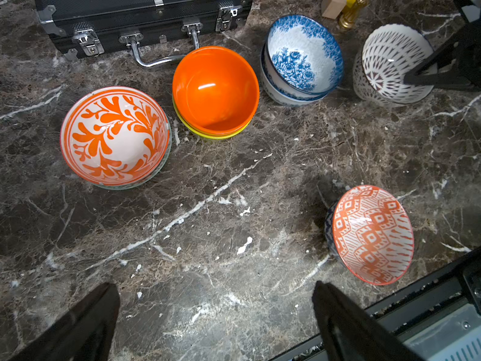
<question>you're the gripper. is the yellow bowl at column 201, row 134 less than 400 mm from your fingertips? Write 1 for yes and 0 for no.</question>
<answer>1</answer>
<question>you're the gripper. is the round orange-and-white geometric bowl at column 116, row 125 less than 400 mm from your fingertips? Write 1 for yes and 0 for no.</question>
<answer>1</answer>
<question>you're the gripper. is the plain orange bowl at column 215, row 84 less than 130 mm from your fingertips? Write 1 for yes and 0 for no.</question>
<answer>0</answer>
